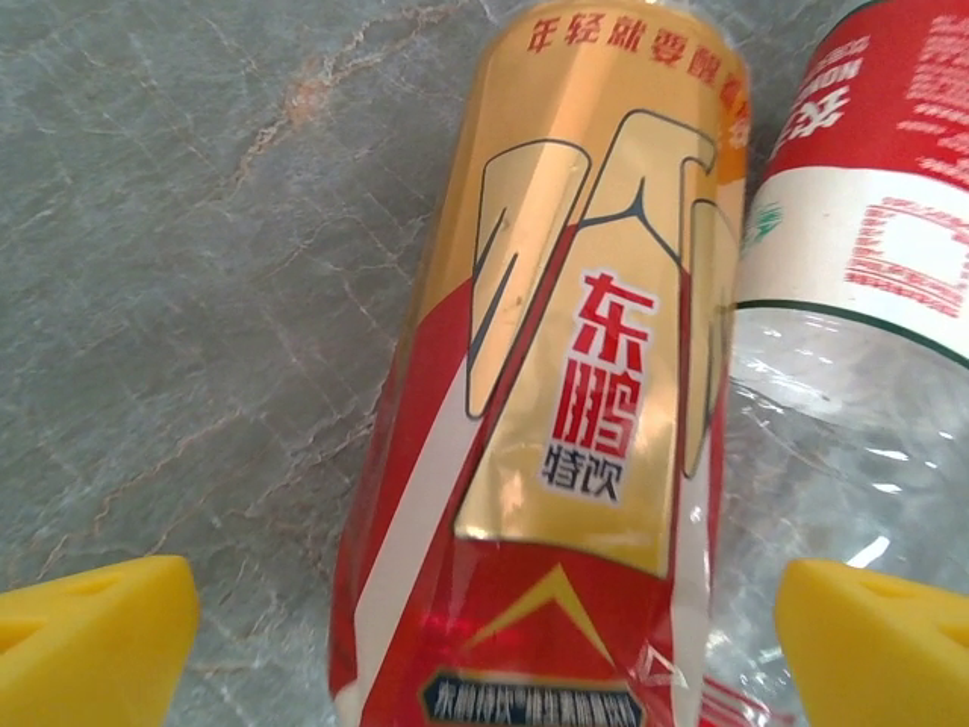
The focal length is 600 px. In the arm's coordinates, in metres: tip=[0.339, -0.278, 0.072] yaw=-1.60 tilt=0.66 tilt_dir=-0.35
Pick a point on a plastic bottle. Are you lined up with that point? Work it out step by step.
Plastic bottle: pixel (859, 280)
Where the gripper would land, going straight down: (484, 585)
Gap right in the image ≈ 0.078 m
Gap up in the image ≈ 0.054 m
Image right, in the arm's axes = (cos(yaw), sin(yaw)) = (cos(-1.60), sin(-1.60)) = (-0.029, -1.000)
Image up, in the arm's axes = (-sin(yaw), cos(yaw)) = (1.000, -0.029)
Move = gap right · image right + gap up · image up = 0.078 · (-0.029, -1.000) + 0.054 · (1.000, -0.029) = (0.052, -0.080) m
Target = tip + move = (0.339, -0.278) + (0.052, -0.080) = (0.391, -0.358) m
Length of the move = √(0.052² + (-0.080)²) = 0.095 m
Lined up (within 0.02 m)? 0.095 ≥ 0.02, so no
